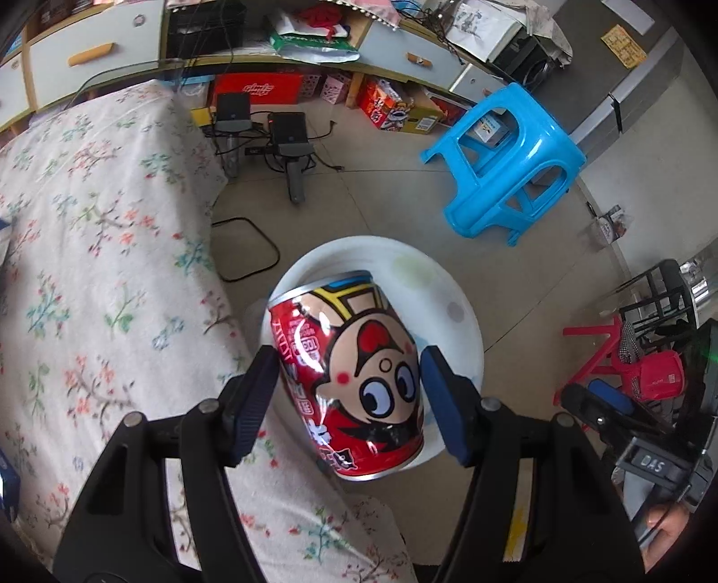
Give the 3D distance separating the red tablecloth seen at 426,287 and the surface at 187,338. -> no red tablecloth visible
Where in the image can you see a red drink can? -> 355,377
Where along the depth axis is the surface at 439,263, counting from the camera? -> 71.0 centimeters
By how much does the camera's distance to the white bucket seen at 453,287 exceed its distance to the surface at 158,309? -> 10.5 centimeters
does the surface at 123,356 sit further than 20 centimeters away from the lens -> nope
